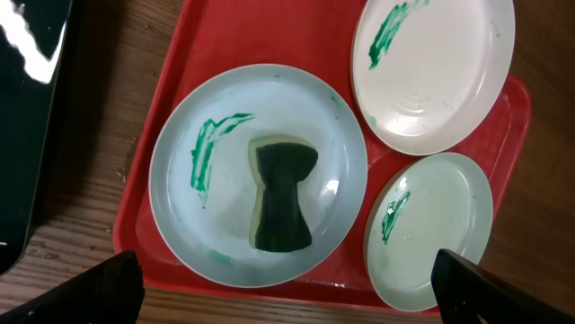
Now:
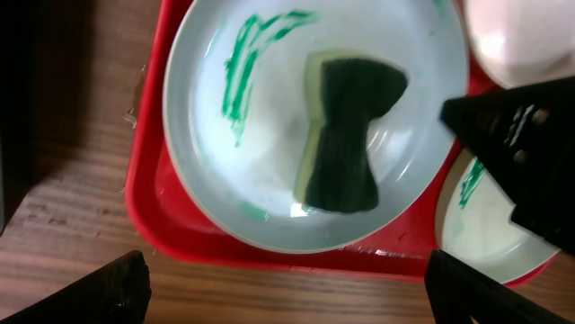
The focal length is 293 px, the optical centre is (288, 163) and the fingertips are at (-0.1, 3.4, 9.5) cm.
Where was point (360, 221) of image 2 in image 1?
[302, 258]
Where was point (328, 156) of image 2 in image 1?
[268, 211]
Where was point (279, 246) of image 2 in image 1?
[239, 282]
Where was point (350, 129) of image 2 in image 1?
[282, 190]
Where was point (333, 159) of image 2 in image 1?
[273, 213]
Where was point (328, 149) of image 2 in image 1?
[268, 206]
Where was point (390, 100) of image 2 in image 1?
[307, 168]
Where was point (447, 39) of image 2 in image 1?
[347, 120]
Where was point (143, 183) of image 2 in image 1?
[127, 226]
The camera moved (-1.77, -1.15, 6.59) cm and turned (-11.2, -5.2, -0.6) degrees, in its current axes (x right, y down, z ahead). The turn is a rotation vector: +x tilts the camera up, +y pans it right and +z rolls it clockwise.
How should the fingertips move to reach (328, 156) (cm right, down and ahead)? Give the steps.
Match in image 1: (268, 211)
Lens distortion: small
With the camera's turn undone = (268, 211) rotated by (11.2, 5.2, 0.6) degrees = (295, 153)
Parallax in x = 295 − 328 = -33 px
Pixels from centre = 295 − 288 = 7 px
Depth = (focal length × move right − pixels from centre × move ahead) ÷ parallax = (293 × (-1.77) − 7 × 6.59) ÷ (-33) = (-518.61 − 46.13) ÷ (-33) = -564.74 ÷ (-33) = 17.1 cm
Right of the camera = (x − centre x) × depth ÷ focal length = (328 − 288) × 17.1 ÷ 293 = 2.3 cm
Down from the camera = (y − centre y) × depth ÷ focal length = (156 − 163) × 17.1 ÷ 293 = -0.4 cm
Offset = (right, down, depth) − fingertips = (2.3, -0.4, 17.1) − (-0.1, 3.4, 9.5) = (2.4, -3.8, 7.6) cm
Is that point where the fingertips would close? no
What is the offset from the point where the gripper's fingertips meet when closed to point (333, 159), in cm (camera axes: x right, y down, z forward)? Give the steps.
Match in image 1: (273, 213)
Lens distortion: small
With the camera's turn undone = (273, 213) rotated by (11.2, 5.2, 0.6) degrees = (300, 155)
Parallax in x = 300 − 333 = -33 px
Pixels from centre = 300 − 288 = 12 px
Depth = (focal length × move right − pixels from centre × move ahead) ÷ parallax = (293 × (-1.77) − 12 × 6.59) ÷ (-33) = (-518.61 − 79.08) ÷ (-33) = -597.69 ÷ (-33) = 18.1 cm
Right of the camera = (x − centre x) × depth ÷ focal length = (333 − 288) × 18.1 ÷ 293 = 2.8 cm
Down from the camera = (y − centre y) × depth ÷ focal length = (159 − 163) × 18.1 ÷ 293 = -0.2 cm
Offset = (right, down, depth) − fingertips = (2.8, -0.2, 18.1) − (-0.1, 3.4, 9.5) = (2.9, -3.6, 8.6) cm
Is that point where the fingertips would close? no
